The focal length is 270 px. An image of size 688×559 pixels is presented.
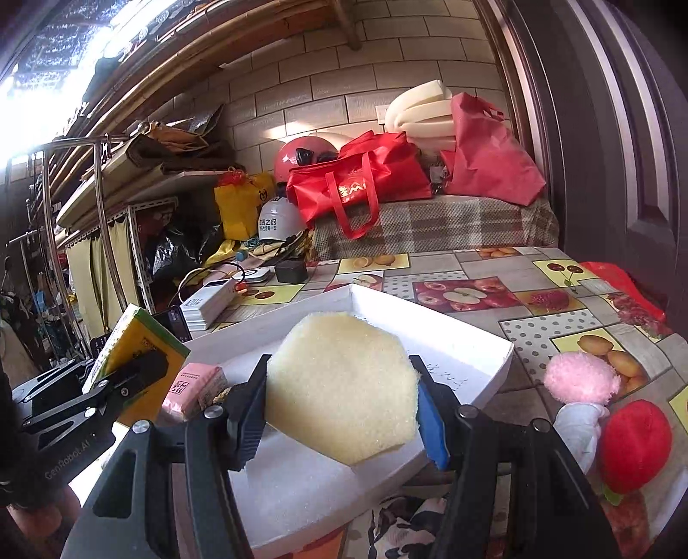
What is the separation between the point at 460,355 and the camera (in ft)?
0.795

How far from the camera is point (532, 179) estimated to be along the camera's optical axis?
504 millimetres

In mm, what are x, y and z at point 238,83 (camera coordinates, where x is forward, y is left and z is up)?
(913, 491, 1002)

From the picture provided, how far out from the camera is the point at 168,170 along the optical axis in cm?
65.7

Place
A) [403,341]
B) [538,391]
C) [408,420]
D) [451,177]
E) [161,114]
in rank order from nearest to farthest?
[408,420] < [538,391] < [403,341] < [451,177] < [161,114]

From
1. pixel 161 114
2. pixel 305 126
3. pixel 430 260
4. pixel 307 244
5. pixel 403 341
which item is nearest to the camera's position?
pixel 403 341

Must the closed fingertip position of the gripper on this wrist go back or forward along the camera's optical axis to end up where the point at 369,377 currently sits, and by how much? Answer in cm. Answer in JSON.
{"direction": "back", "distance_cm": 2.7}

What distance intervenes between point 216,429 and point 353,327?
0.243 ft

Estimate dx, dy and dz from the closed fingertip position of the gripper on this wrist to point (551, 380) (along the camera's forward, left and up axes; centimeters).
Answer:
(2.5, -16.9, -3.5)

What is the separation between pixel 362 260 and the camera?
60.3 cm

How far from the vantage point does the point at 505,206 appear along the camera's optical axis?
22.55 inches

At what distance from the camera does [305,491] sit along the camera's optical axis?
140mm

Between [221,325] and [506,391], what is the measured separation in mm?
416

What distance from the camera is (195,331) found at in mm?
406

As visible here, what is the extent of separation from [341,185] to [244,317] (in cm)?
46.3

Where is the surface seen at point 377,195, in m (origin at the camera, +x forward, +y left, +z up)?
(0.666, -0.098, 0.255)

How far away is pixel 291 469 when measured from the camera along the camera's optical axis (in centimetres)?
15.8

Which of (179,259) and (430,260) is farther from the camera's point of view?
(179,259)

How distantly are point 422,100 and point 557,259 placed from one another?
1.861ft

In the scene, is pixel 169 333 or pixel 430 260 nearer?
pixel 169 333

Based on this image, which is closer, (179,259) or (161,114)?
(179,259)

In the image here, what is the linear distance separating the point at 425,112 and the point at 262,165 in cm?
74.2

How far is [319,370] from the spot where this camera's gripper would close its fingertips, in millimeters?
29

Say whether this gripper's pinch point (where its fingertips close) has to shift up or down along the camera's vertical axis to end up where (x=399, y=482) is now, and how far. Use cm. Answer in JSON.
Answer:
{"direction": "down", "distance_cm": 8.0}

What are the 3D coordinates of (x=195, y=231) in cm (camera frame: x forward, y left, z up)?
(100.1, 62.4, 26.2)

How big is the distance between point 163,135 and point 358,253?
2.686 ft

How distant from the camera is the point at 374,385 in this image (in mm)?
100
